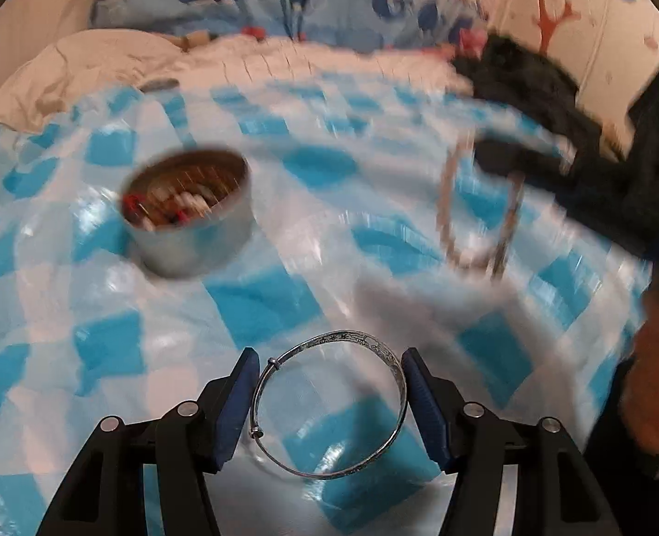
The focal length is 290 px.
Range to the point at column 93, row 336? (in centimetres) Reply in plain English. The camera is 13.1 centimeters from the point at column 93, row 336.
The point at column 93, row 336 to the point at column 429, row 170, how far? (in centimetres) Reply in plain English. My estimate is 29.2 centimeters.
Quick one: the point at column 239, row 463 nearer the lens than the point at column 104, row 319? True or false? true
